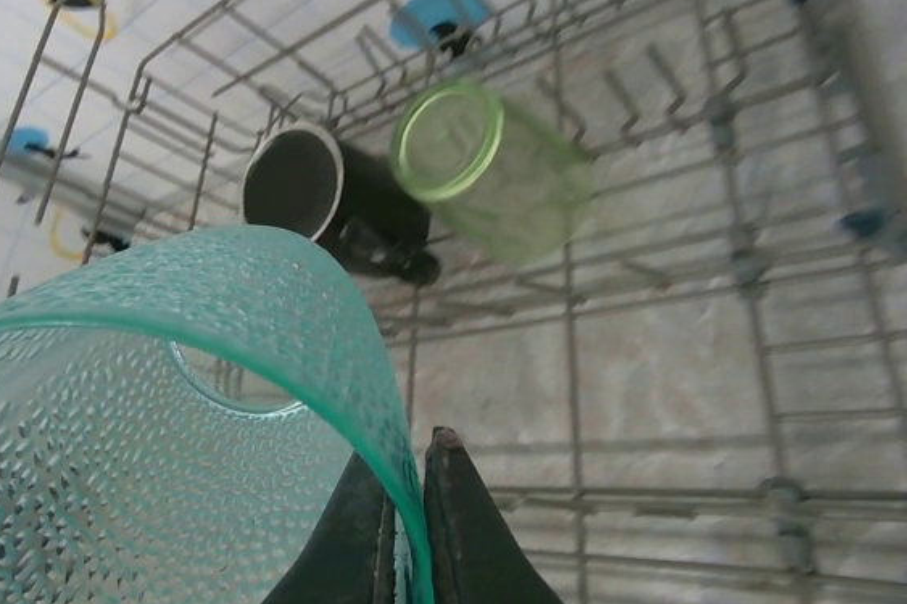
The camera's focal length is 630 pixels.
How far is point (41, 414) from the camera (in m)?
0.116
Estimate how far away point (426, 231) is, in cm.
41.7
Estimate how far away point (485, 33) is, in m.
0.521
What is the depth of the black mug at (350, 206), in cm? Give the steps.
Physical span ≈ 12.0 cm
Edges: (252, 159), (425, 242)
Span in the image = √((425 − 252)² + (242 − 159)²) = 192 px
Distance = focal length × physical span / span in the image = 630 × 12.0 / 192 = 39.4 cm
